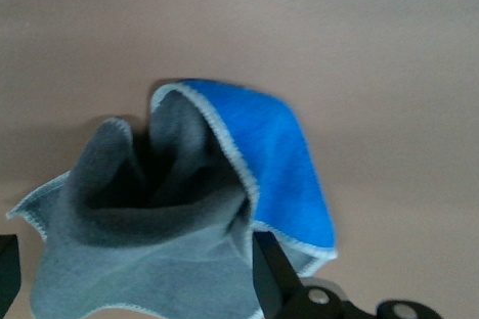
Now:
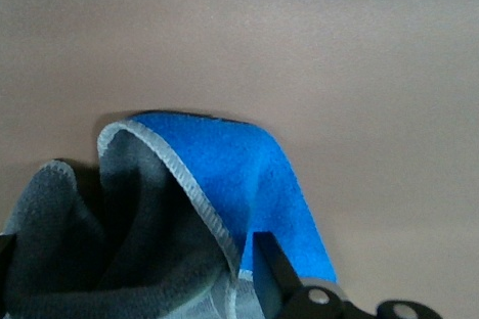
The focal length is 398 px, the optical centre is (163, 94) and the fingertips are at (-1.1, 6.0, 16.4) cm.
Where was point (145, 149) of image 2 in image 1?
[189, 106]
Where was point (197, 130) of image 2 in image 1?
[231, 94]
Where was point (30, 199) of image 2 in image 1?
[93, 143]
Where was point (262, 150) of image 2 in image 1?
[280, 116]
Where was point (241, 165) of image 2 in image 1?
[263, 123]
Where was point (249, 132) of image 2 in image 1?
[271, 101]
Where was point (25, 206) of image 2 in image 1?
[89, 148]
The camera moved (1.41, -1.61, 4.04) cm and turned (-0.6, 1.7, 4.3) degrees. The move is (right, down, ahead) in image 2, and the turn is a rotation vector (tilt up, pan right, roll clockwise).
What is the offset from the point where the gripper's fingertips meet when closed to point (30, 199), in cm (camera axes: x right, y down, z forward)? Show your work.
In image 1: (93, 143)
Lens distortion: small
Without the rotation = (93, 143) rotated by (0.6, -1.7, -4.3) degrees = (85, 145)
Disparity in x = 85 - 30 = 55 px
Pixels from centre = 85 - 163 = -78 px
Depth = (focal length * move right - pixels from centre * move ahead) / disparity = (398 * 1.41 - (-78) * 4.04) / 55 = (561.18 - (-315.12)) / 55 = 876.3 / 55 = 15.9 cm
Right of the camera = (x - centre x) * depth / focal length = (30 - 163) * 15.9 / 398 = -5.3 cm
Down from the camera = (y - centre y) * depth / focal length = (199 - 94) * 15.9 / 398 = 4.2 cm
Offset = (right, down, depth) - fingertips = (-5.3, 4.2, 15.9) - (-1.1, 6.0, 16.4) = (-4.2, -1.8, -0.5) cm
Between the fingers? no
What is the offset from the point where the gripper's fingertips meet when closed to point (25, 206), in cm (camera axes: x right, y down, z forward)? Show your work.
In image 1: (89, 148)
Lens distortion: small
Without the rotation = (89, 148) rotated by (0.6, -1.7, -4.3) degrees = (81, 150)
Disparity in x = 81 - 25 = 56 px
Pixels from centre = 81 - 163 = -82 px
Depth = (focal length * move right - pixels from centre * move ahead) / disparity = (398 * 1.41 - (-82) * 4.04) / 56 = (561.18 - (-331.28)) / 56 = 892.46 / 56 = 15.9 cm
Right of the camera = (x - centre x) * depth / focal length = (25 - 163) * 15.9 / 398 = -5.5 cm
Down from the camera = (y - centre y) * depth / focal length = (206 - 94) * 15.9 / 398 = 4.5 cm
Offset = (right, down, depth) - fingertips = (-5.5, 4.5, 15.9) - (-1.1, 6.0, 16.4) = (-4.4, -1.5, -0.5) cm
Between the fingers? maybe
